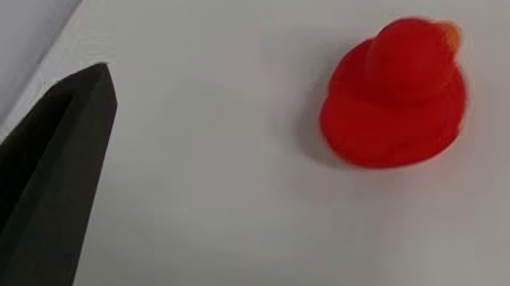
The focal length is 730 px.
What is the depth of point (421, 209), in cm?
23.8
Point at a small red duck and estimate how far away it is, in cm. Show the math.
Pixel: (393, 107)
Edge pixels: (393, 21), (393, 166)
Span in the image = 166 - 21 = 145 px
Real span ~ 4.5 cm
Distance = focal length * real span / span in the image = 730 * 4.5 / 145 = 22.7 cm
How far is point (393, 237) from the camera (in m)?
0.236
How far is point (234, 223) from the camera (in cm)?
24.8
